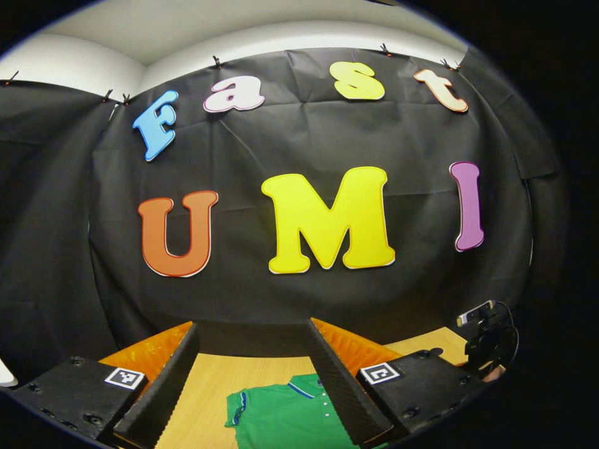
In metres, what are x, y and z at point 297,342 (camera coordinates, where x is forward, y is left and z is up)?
(0.468, -0.011, -0.372)

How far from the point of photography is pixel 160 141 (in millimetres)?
461

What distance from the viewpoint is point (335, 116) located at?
467 mm

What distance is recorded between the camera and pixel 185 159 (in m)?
0.471

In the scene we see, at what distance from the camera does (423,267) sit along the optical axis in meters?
0.471

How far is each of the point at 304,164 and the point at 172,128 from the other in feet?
1.439

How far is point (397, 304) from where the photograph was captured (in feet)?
1.556

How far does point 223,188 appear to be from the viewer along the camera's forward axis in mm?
470

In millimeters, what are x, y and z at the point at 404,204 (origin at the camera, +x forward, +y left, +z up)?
(460, -270, 56)

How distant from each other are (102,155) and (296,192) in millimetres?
723

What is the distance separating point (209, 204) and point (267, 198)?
15.2cm

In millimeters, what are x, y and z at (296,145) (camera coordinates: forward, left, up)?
(471, 1, 226)

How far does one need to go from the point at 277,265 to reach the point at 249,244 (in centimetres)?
9.2

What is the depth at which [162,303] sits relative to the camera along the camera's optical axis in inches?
17.29

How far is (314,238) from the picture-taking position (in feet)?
1.521

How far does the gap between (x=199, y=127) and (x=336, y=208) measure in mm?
470

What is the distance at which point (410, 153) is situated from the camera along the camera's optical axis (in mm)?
453

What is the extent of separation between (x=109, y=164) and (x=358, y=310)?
3.094ft
